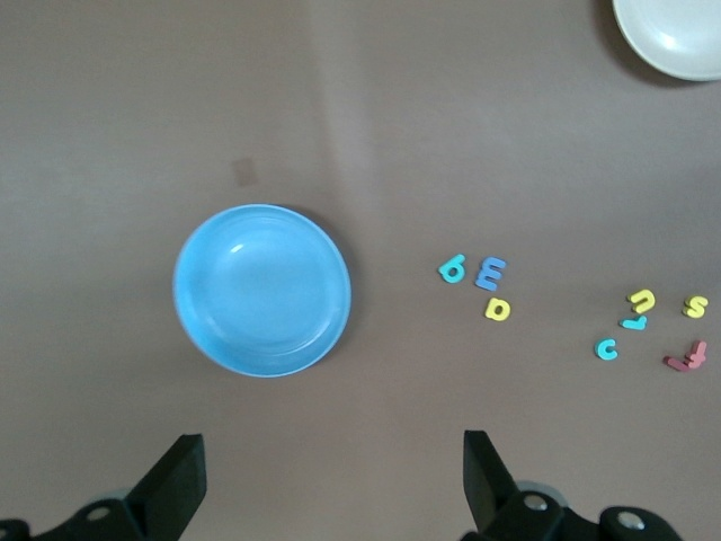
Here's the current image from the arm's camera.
Grasp planning: width of the blue plate?

approximately 197 mm

Tell me the distance from the viewpoint to the blue plate.

approximately 504 mm

